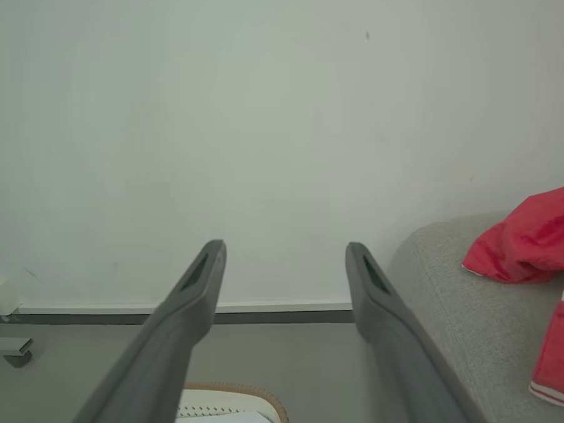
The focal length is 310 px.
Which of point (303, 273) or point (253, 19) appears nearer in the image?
point (253, 19)

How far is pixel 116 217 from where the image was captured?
2.251ft

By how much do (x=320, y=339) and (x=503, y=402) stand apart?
517 mm

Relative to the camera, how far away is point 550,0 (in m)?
0.420

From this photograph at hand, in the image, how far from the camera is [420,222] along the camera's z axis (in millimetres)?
595

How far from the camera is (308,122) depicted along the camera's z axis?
21.42 inches

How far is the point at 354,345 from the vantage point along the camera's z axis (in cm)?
66.8

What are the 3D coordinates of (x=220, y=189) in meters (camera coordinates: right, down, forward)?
(-0.126, -0.045, 0.622)

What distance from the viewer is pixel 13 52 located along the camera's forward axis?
0.559 metres

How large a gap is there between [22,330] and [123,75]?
840 mm

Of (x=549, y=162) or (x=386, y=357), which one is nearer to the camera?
(x=386, y=357)

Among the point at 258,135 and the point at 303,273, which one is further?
the point at 303,273

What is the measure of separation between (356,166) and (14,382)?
953 millimetres

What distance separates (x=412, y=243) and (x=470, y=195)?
0.209 metres

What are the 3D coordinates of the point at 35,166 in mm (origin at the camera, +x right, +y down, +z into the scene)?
(-534, -97, 658)

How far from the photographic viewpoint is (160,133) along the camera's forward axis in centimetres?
58.8

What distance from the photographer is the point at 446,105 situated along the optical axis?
0.501 metres
